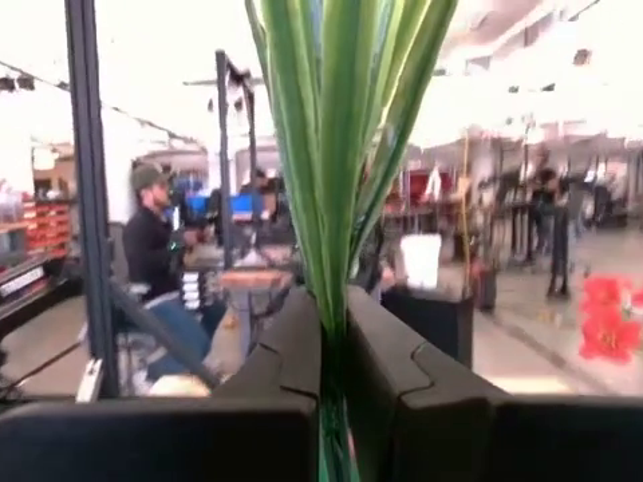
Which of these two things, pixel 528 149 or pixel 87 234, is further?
pixel 528 149

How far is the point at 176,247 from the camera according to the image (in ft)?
7.291

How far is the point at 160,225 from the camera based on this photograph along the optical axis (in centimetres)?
223.8

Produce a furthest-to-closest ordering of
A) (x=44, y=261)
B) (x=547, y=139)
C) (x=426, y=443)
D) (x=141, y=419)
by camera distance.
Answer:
(x=547, y=139), (x=44, y=261), (x=426, y=443), (x=141, y=419)

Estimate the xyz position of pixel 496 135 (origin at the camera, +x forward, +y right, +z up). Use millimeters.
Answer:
(4928, 1892, 1151)

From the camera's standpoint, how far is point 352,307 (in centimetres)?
9.2

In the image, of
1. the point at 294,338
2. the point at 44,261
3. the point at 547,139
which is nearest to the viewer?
the point at 294,338

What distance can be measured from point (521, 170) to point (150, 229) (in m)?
4.150

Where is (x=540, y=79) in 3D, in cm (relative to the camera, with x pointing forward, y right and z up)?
(471.5, 225.8, 167.9)

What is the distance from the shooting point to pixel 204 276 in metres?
2.085

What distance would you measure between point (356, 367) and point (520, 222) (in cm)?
535.5

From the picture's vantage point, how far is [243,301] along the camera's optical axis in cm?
195.6

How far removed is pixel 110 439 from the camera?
0.032 metres

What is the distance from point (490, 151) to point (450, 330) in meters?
2.960

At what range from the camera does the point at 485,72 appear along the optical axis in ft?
15.847

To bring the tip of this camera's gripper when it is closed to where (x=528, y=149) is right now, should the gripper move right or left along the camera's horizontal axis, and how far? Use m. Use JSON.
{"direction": "right", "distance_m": 2.206}

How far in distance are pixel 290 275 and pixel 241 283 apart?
0.736ft

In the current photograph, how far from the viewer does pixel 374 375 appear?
0.069 meters

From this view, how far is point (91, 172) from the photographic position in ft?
2.017

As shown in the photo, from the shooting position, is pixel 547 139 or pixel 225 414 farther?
pixel 547 139

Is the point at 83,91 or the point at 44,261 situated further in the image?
the point at 44,261

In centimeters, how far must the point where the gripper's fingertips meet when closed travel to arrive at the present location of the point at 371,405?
4.0

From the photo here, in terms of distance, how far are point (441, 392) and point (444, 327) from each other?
2779mm

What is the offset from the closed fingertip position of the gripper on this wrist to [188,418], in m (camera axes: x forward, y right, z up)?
(-0.077, -0.009, 0.005)

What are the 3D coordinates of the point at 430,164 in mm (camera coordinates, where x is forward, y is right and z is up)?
(5102, 1231, 883)

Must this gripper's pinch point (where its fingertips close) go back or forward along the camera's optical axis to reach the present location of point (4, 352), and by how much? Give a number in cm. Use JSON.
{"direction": "forward", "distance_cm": 65.7}

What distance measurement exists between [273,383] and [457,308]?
2755 mm
